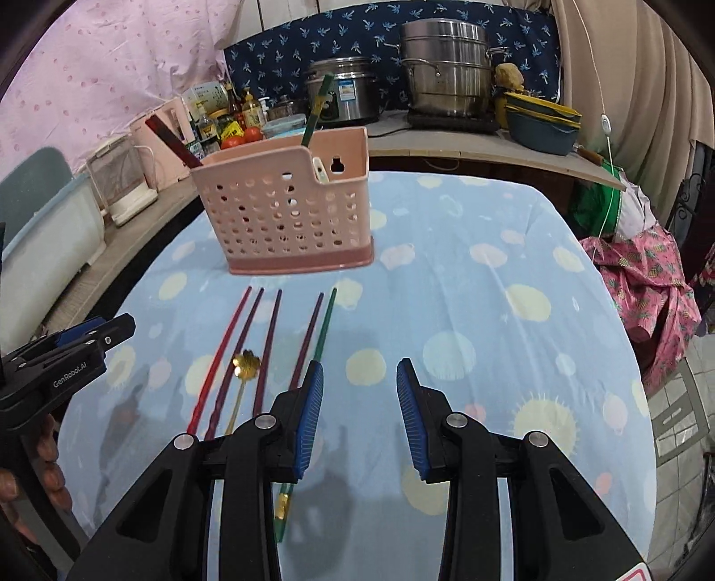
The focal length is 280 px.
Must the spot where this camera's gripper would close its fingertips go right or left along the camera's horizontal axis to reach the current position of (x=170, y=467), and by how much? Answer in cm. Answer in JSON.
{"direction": "left", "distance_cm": 5.1}

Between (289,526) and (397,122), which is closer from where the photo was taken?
(289,526)

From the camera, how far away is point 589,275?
0.880 feet

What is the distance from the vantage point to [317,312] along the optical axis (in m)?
0.272

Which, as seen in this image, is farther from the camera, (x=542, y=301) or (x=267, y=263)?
(x=267, y=263)

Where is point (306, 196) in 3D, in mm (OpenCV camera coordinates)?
(-51, -101, 252)

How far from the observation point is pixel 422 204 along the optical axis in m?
0.404

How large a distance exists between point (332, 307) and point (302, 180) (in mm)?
127

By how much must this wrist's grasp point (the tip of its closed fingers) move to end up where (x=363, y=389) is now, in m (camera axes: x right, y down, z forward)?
(0.003, 0.034, 0.083)

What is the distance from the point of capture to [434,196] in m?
0.424

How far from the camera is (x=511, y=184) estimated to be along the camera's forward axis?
1.498 feet

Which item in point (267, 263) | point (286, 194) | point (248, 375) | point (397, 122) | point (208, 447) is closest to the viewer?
point (208, 447)

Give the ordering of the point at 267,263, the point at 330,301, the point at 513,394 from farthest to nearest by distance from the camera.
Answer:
the point at 267,263
the point at 330,301
the point at 513,394

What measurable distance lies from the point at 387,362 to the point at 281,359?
0.309 feet

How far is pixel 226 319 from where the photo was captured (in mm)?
279

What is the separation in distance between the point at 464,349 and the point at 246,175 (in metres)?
0.257

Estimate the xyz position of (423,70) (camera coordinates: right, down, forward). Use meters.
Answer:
(0.180, -0.641, 0.558)

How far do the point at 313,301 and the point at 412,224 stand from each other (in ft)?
0.590

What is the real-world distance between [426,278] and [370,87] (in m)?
0.827

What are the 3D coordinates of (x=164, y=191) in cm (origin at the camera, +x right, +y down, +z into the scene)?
(-54.3, -30.5, 58.7)

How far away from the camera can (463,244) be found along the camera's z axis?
0.326 metres

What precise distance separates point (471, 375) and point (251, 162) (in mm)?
269

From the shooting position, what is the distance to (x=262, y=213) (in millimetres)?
264

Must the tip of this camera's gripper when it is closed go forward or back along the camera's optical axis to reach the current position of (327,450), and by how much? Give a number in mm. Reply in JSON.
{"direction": "forward", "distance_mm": 51}

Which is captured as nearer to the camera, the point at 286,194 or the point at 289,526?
the point at 289,526

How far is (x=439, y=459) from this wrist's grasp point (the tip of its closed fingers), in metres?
0.069

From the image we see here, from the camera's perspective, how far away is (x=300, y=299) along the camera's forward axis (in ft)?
0.948
